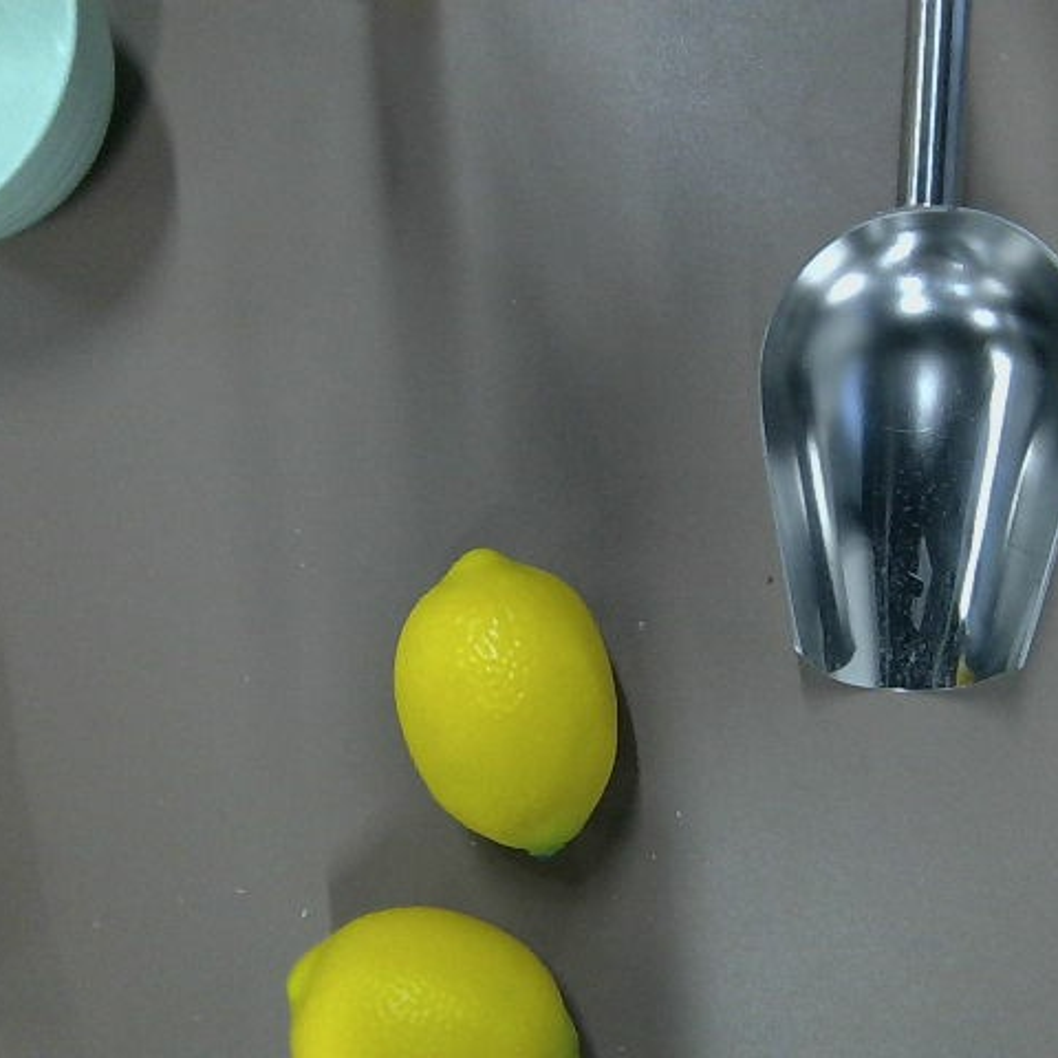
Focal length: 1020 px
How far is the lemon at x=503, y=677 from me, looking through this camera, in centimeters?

28.6

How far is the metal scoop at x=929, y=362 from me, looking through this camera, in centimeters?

29.7

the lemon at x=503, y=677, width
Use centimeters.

7.2

